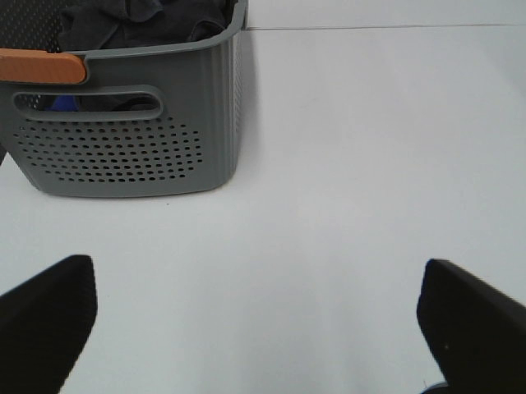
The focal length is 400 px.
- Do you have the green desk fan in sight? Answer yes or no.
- No
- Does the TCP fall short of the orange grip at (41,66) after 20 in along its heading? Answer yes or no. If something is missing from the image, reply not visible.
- No
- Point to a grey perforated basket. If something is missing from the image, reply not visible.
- (132,139)
